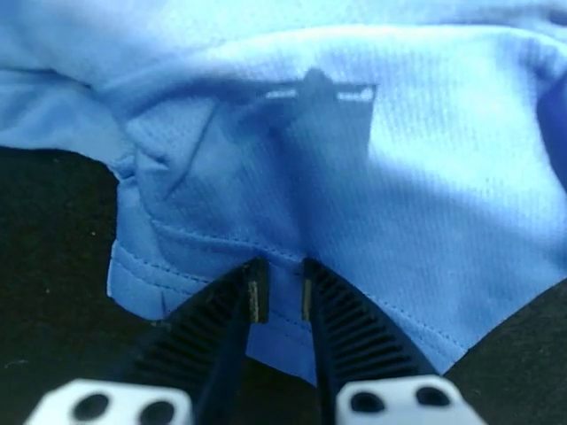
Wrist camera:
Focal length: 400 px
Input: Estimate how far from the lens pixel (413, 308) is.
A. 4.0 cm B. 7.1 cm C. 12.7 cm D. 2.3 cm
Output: C
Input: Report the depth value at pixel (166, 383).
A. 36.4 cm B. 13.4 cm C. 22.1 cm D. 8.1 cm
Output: D
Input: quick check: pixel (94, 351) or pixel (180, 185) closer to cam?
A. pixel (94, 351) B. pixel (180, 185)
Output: B
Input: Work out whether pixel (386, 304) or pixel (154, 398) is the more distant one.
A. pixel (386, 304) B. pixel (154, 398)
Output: A
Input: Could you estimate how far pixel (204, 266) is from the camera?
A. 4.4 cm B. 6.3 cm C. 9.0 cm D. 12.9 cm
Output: D
